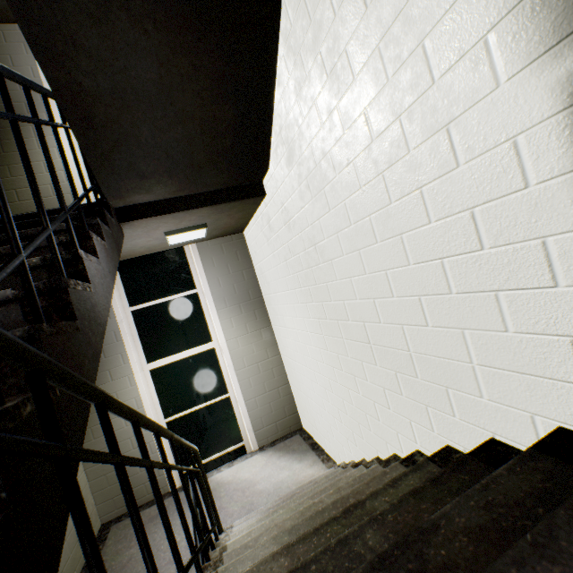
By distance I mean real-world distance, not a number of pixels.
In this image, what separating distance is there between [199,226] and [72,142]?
157 cm

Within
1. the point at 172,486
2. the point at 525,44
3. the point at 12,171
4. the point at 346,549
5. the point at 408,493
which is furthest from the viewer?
the point at 12,171

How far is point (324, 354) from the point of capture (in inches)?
116

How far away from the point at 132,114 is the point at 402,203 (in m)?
1.95

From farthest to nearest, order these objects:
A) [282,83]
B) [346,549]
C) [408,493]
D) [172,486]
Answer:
[282,83]
[172,486]
[408,493]
[346,549]

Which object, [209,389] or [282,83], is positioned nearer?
[282,83]

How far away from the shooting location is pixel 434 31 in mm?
1047

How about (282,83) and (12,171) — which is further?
(12,171)

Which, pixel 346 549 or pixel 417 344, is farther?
pixel 417 344

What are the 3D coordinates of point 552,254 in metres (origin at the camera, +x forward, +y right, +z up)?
(0.91, 0.85, 0.10)

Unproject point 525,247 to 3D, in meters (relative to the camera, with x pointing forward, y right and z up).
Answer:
(0.97, 0.81, 0.13)

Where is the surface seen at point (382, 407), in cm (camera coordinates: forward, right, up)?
(216, 73, -92)

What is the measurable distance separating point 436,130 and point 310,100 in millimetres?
1059

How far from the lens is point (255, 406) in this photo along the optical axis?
14.9 feet

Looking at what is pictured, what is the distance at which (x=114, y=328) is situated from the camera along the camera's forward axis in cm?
403

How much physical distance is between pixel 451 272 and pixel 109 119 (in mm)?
2371

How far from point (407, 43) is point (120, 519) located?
5528 millimetres

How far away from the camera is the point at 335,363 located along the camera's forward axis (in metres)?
2.76

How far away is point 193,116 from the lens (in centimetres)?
221

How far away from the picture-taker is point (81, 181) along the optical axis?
6.75 ft

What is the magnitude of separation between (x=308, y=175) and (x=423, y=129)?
110 centimetres

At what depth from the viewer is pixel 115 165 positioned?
7.41 feet

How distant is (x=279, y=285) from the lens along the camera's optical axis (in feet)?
12.1
